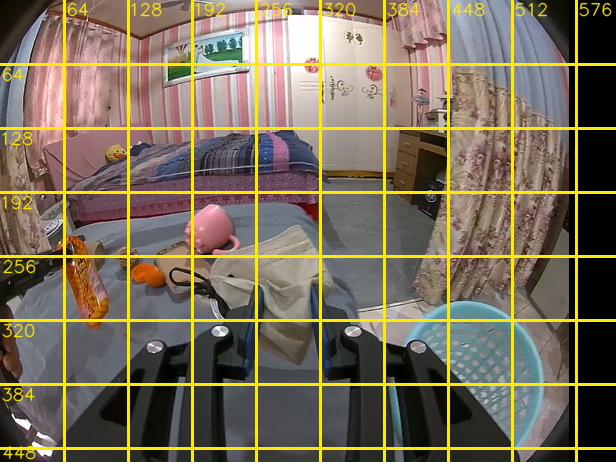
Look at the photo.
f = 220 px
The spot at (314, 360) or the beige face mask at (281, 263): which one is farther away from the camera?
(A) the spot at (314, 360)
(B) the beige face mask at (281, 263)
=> A
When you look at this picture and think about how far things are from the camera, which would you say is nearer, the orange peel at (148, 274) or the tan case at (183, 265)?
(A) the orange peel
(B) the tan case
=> A
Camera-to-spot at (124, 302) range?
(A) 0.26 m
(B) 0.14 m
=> A
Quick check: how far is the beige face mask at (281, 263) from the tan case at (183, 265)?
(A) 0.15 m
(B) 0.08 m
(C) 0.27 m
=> C
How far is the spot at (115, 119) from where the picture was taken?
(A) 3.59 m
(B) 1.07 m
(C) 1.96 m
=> C
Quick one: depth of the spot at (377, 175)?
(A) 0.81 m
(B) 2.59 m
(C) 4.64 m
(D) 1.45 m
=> B
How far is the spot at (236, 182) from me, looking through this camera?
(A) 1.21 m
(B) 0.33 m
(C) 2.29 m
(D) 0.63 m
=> A
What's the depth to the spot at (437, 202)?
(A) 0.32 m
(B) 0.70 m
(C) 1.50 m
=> C
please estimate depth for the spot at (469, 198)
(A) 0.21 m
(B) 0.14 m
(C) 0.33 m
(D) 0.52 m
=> D
